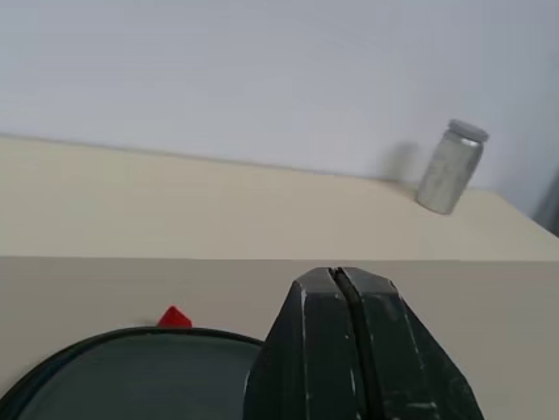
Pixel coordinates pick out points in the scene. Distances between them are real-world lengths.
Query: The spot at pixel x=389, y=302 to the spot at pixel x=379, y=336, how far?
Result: 0.008 m
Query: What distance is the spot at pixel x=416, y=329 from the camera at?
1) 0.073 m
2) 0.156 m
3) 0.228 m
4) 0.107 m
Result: 1
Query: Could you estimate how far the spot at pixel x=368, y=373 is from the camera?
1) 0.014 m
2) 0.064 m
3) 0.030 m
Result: 2
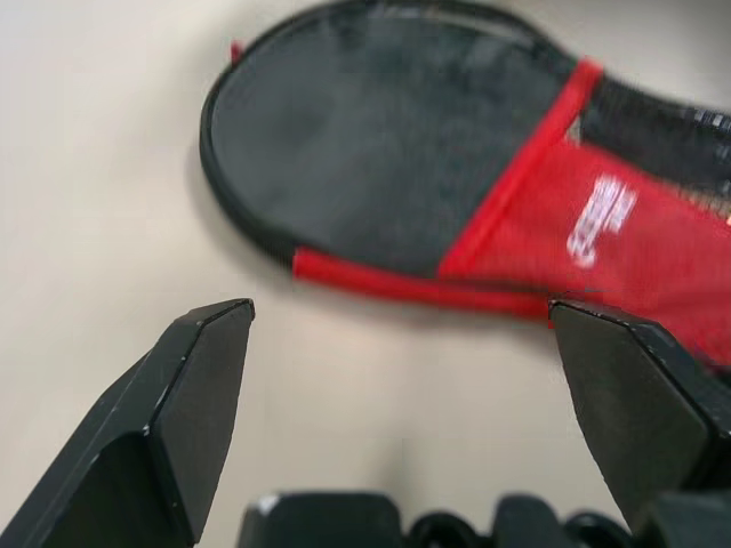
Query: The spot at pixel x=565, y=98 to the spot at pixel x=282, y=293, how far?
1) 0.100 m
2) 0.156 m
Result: 2
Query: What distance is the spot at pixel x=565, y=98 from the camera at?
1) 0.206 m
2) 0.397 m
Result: 1
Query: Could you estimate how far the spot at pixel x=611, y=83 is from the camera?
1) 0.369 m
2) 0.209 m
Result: 2
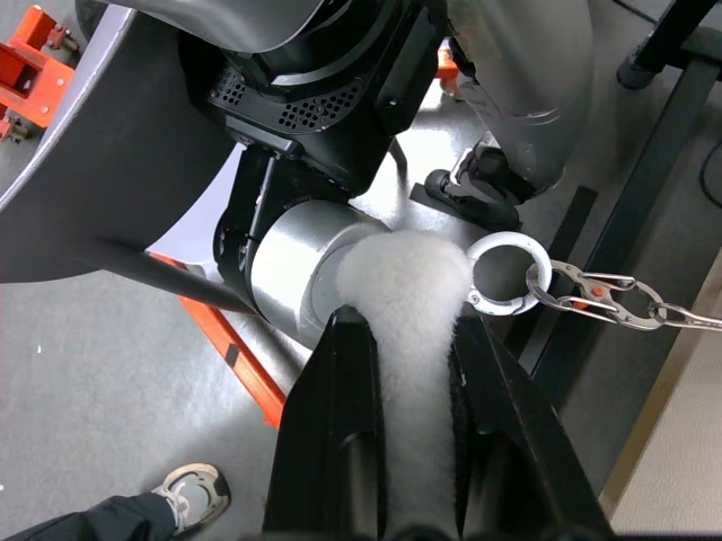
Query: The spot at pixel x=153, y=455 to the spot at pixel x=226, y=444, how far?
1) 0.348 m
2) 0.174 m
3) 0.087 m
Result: 2
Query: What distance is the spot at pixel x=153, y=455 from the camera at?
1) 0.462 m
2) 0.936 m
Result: 2
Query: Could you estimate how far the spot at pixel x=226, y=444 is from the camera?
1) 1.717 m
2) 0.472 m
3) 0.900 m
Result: 3
